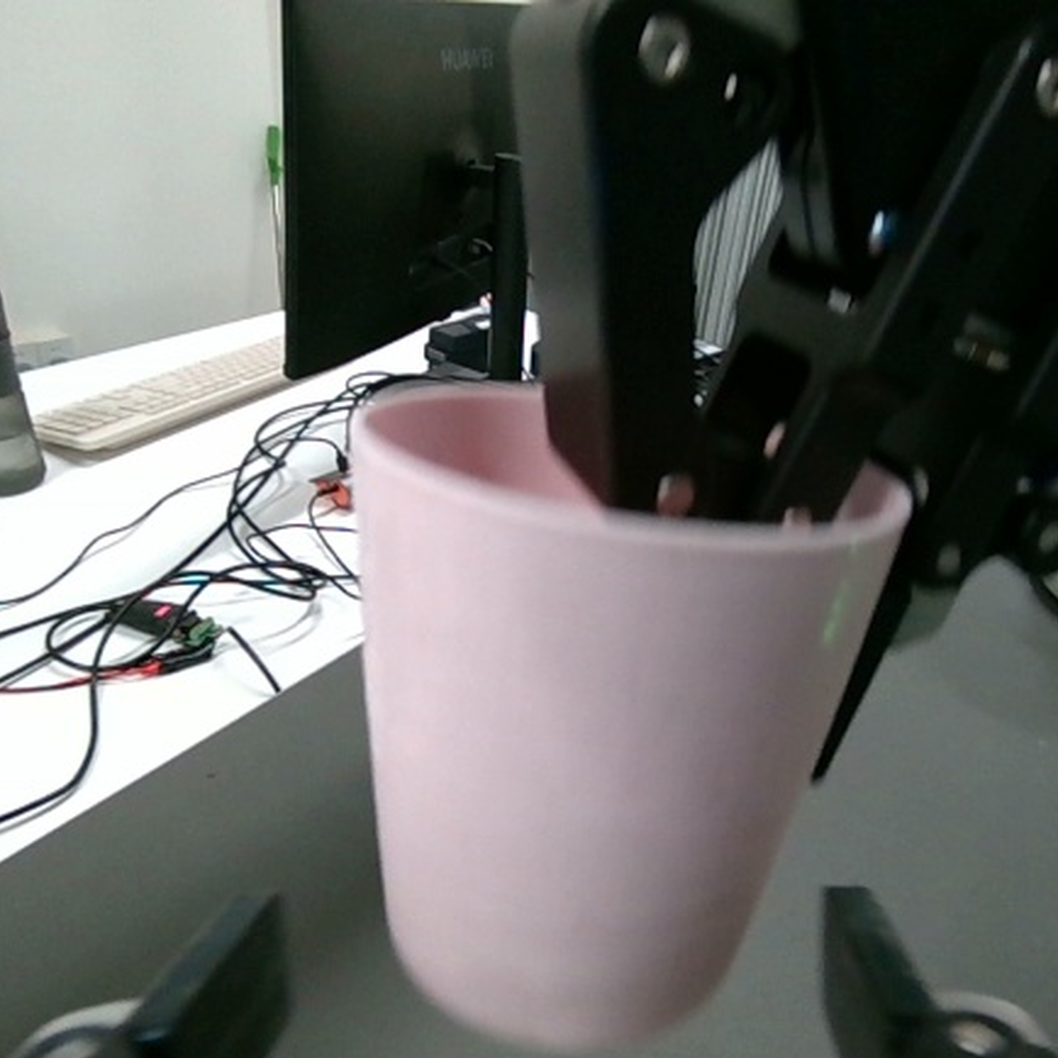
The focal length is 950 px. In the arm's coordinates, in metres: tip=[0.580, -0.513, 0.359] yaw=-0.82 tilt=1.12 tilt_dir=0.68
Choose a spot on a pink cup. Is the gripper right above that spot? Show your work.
Pink cup: at (605, 688)
Spot straight below the gripper: (558, 952)
Error right in the image ≈ 0.001 m
Error up in the image ≈ -0.005 m, after correcting for the viewing angle (in raw pixels, the point is above the landing spot)
Image right, in the arm's axes = (cos(yaw), sin(yaw)) = (cos(-0.82), sin(-0.82)) = (0.682, -0.731)
Image up, in the arm's axes = (-sin(yaw), cos(yaw)) = (0.731, 0.682)
Move = error right × image right + error up × image up = 0.001 × (0.682, -0.731) + (-0.005) × (0.731, 0.682) = (-0.003, -0.004) m
Target = tip + move = (0.580, -0.513) + (-0.003, -0.004) = (0.577, -0.517) m
Distance to move = √((-0.003)² + (-0.004)²) = 0.005 m
Lined up (within 0.02 m)? 0.005 < 0.02, so yes
